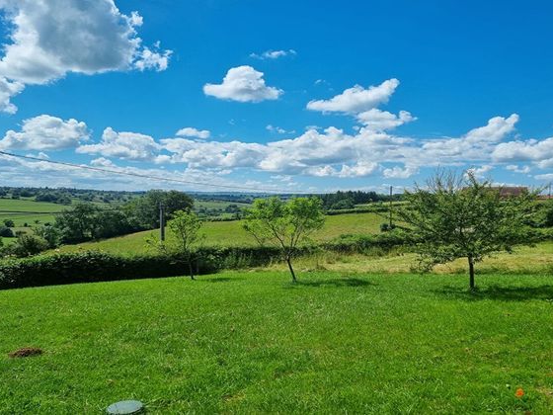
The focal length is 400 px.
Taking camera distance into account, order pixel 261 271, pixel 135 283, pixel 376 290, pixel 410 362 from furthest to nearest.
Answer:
pixel 261 271, pixel 135 283, pixel 376 290, pixel 410 362

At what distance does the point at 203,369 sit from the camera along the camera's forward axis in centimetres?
816

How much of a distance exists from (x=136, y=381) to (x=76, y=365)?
1.97m

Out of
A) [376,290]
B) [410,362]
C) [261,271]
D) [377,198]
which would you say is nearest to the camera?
[410,362]

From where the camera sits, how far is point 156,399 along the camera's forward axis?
269 inches

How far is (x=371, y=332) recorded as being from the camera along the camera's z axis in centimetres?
1033

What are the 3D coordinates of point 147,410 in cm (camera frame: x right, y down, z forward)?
(-202, 320, 645)

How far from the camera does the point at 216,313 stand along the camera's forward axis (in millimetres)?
13328

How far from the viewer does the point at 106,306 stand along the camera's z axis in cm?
1506

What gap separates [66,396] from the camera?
23.7 ft

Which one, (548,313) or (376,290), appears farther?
(376,290)

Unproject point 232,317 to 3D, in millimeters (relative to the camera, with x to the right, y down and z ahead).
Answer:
(-1362, 3461, 12690)

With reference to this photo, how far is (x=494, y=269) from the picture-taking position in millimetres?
22694

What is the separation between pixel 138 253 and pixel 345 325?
79.0 ft

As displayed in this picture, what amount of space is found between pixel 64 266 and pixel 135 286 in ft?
32.0

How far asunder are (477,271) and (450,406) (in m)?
19.3

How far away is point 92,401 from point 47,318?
306 inches

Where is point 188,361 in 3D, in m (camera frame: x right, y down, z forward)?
(-1.88, 3.30, 8.72)

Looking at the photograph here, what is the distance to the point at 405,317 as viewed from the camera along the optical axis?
38.4 feet

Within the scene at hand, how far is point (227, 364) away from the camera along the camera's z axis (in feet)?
27.8

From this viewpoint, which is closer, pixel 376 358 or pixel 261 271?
pixel 376 358

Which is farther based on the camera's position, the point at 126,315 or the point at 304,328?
the point at 126,315

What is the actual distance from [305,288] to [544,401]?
13.2 metres
